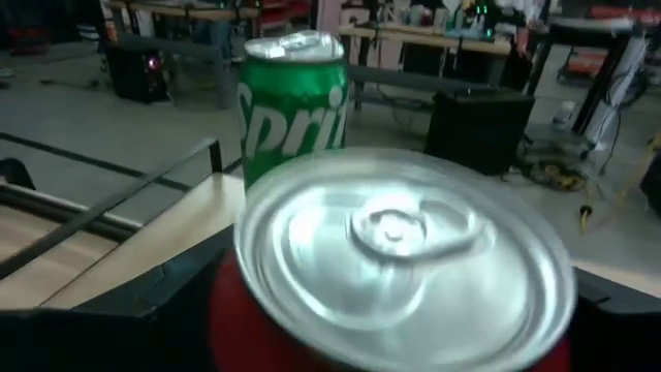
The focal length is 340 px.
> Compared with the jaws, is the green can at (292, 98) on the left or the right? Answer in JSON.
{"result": "left"}
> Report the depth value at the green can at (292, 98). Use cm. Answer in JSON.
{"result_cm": 17.4}
